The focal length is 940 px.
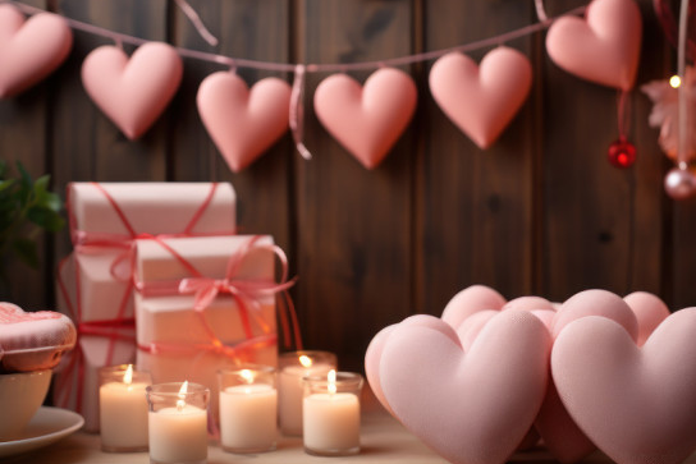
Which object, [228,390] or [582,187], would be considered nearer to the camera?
[228,390]

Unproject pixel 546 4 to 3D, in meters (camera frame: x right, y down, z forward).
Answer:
(0.32, -0.36, 1.47)

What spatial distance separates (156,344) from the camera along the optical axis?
1276 mm

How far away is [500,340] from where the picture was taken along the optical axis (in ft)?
3.39

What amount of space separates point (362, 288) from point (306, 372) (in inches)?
10.2

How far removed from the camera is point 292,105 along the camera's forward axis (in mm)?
1484

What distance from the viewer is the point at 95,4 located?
5.00ft

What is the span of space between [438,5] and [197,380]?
688mm

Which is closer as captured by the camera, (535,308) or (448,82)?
(535,308)

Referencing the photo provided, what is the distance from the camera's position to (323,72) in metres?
1.51

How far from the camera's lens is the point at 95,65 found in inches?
57.8

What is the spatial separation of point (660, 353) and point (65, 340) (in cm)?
70

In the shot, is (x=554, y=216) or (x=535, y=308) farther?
(x=554, y=216)

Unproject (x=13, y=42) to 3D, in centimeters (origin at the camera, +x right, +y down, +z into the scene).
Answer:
(-51, -29, 147)

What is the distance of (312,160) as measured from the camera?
59.7 inches

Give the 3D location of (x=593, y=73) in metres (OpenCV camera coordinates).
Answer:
(0.37, -0.24, 1.42)

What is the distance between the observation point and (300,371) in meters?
1.31

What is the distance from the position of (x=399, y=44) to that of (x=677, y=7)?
0.44 meters

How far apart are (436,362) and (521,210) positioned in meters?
0.51

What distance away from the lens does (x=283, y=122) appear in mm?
1472

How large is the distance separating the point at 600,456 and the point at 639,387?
197 millimetres
